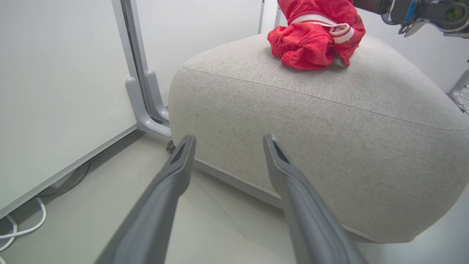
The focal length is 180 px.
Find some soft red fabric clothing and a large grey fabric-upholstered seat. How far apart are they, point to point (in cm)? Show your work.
Soft red fabric clothing: at (311, 40), depth ≈ 26.6 cm
Large grey fabric-upholstered seat: at (311, 128), depth ≈ 27.3 cm
Difference across the image ≈ 13.2 cm
Depth difference = 27.3 − 26.6 = 0.7 cm
Total distance = √(difference across the image² + depth difference²) = √(13.2² + 0.7²) = 13.2 cm
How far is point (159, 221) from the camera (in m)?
0.060
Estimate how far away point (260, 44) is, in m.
0.423
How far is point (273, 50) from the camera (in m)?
0.342
